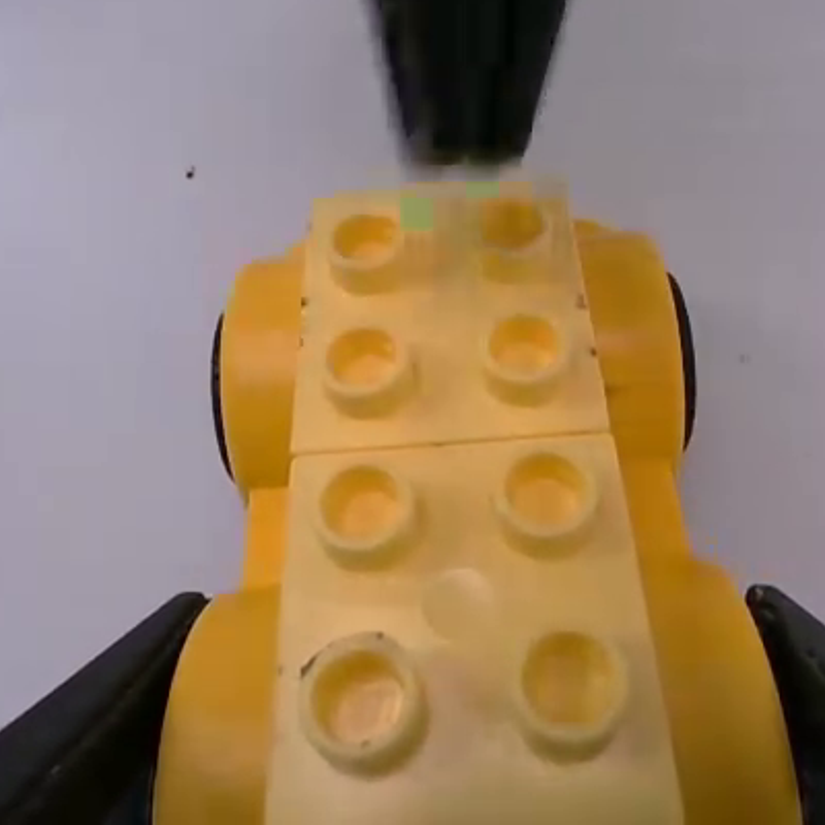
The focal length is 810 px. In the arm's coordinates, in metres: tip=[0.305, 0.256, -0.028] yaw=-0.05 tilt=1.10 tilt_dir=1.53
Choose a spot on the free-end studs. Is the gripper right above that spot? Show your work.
Free-end studs: at (368, 364)
Spot straight below the gripper: (474, 636)
Error right in the picture: about -0.010 m
Error up in the picture: about 0.019 m
Picture right, in the arm's axes = (cos(yaw), sin(yaw)) = (cos(-0.05), sin(-0.05)) = (0.999, -0.050)
Picture up, in the arm's axes = (-sin(yaw), cos(yaw)) = (0.050, 0.999)
Move = error right * picture right + error up * picture up = -0.010 * (0.999, -0.050) + 0.019 * (0.050, 0.999) = (-0.009, 0.019) m
Goal = tip + move = (0.305, 0.256) + (-0.009, 0.019) = (0.296, 0.275) m
Distance to move = sqrt((-0.009)^2 + 0.019^2) = 0.021 m
Lined up (within 0.02 m)? 0.021 >= 0.02, so no
